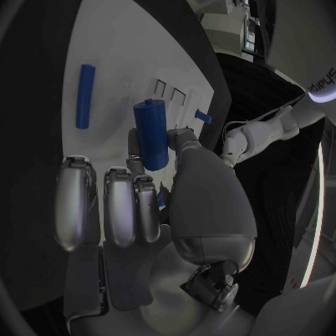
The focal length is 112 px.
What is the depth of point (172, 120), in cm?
19.7
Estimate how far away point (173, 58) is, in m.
0.158
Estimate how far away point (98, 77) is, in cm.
9.7
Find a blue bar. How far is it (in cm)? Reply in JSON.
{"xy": [84, 97], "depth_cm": 8.5}
